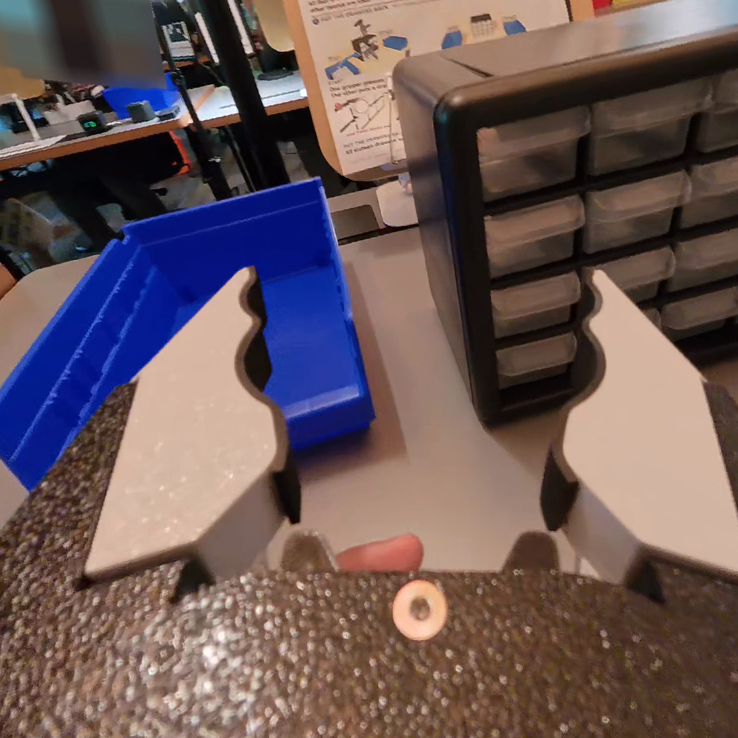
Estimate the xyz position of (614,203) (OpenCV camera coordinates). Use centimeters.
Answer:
(12.8, -8.6, 20.2)

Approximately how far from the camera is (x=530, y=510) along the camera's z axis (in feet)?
0.851

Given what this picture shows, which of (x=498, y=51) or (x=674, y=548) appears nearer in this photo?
(x=674, y=548)

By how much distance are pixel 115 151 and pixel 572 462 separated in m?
2.098

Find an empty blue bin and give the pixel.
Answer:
(307,332)

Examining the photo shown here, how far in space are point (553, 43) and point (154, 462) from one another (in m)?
0.269

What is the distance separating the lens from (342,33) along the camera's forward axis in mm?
432

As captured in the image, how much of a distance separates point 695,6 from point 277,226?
1.344 feet

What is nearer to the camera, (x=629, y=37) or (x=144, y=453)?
(x=144, y=453)

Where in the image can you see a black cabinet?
(438, 217)

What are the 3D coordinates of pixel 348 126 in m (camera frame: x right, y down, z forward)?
(-0.021, -0.268, 0.453)

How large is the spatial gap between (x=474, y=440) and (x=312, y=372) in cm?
15.8

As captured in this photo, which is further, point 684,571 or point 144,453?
point 144,453

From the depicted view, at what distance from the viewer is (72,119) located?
1665 mm

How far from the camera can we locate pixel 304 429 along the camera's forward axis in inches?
11.76

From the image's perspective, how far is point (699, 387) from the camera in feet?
0.261

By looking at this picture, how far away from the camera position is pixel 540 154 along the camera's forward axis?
189mm

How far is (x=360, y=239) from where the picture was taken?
1.856 feet

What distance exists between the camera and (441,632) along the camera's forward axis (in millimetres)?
53
